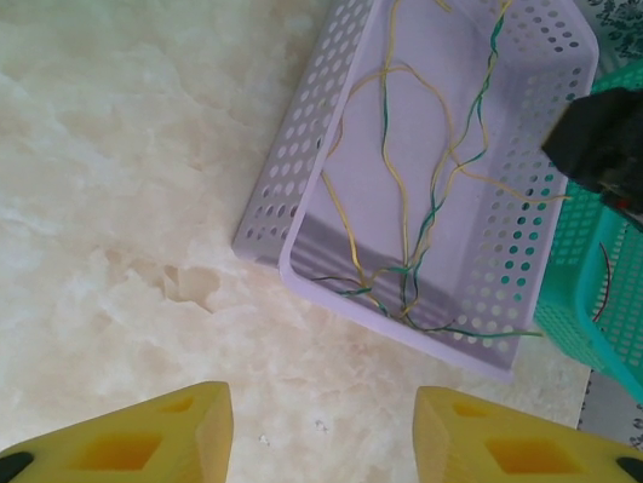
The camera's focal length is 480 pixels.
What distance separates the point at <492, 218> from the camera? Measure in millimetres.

About 458 millimetres from the camera.

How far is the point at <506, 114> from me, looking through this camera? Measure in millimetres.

Estimated at 502 millimetres.

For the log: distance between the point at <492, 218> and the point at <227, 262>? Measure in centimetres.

26.8 centimetres

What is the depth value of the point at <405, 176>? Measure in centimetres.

Around 41.8 centimetres.

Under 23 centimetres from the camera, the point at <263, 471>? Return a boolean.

False

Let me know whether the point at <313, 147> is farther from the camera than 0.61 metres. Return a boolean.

False

